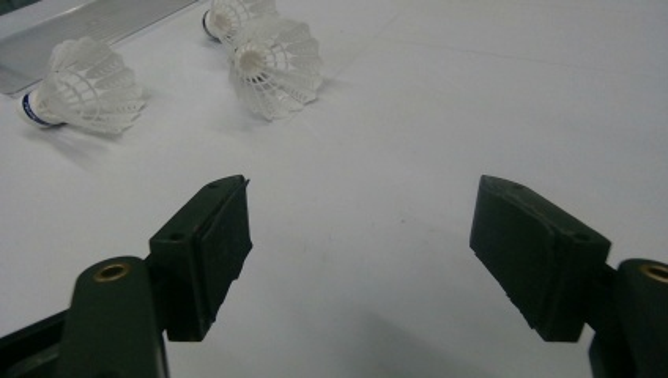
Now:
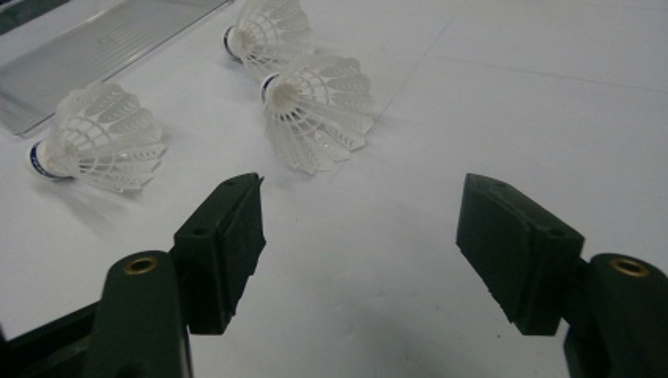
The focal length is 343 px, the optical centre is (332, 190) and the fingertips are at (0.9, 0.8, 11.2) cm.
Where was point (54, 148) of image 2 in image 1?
[45, 95]
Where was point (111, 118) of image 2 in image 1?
[97, 75]
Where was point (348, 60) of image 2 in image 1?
[301, 25]
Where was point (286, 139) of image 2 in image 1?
[250, 92]
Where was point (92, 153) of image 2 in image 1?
[78, 106]
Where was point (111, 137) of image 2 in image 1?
[96, 92]
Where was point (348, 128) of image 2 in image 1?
[302, 86]
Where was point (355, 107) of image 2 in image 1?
[308, 69]
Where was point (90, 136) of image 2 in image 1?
[78, 90]
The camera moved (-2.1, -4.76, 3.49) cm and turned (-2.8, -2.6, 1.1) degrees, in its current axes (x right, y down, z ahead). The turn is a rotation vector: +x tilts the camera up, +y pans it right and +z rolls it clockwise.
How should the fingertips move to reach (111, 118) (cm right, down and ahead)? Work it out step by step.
In image 1: (97, 75)
Lens distortion: small
With the camera's turn undone = (97, 75) rotated by (2.8, 2.6, -1.1) degrees = (113, 64)
Parallax in y = 64 − 118 = -54 px
Pixels from centre = 64 − 190 = -126 px
Depth = (focal length × move down − pixels from centre × move ahead) / parallax = (343 × (-4.76) − (-126) × 3.49) / (-54) = (-1632.68 − (-439.74)) / (-54) = -1192.94 / (-54) = 22.1 cm
Right of the camera ≈ -14.5 cm
Down from the camera ≈ -4.6 cm
Offset = (right, down, depth) − fingertips = (-14.5, -4.6, 22.1) − (0.9, 0.8, 11.2) = (-15.4, -5.4, 10.9) cm
Would the fingertips close on that exact spot? no
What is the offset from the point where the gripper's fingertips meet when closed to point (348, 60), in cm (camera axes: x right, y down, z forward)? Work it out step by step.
In image 1: (301, 25)
Lens distortion: small
With the camera's turn undone = (301, 25) rotated by (2.8, 2.6, -1.1) degrees = (313, 5)
Parallax in y = 5 − 60 = -55 px
Pixels from centre = 5 − 190 = -185 px
Depth = (focal length × move down − pixels from centre × move ahead) / parallax = (343 × (-4.76) − (-185) × 3.49) / (-55) = (-1632.68 − (-645.65)) / (-55) = -987.03 / (-55) = 17.9 cm
Right of the camera = (x − centre x) × depth / focal length = (348 − 332) × 17.9 / 343 = 0.8 cm
Down from the camera = (y − centre y) × depth / focal length = (60 − 190) × 17.9 / 343 = -6.8 cm
Offset = (right, down, depth) − fingertips = (0.8, -6.8, 17.9) − (0.9, 0.8, 11.2) = (-0.1, -7.6, 6.7) cm
Would the fingertips close on that exact spot? no
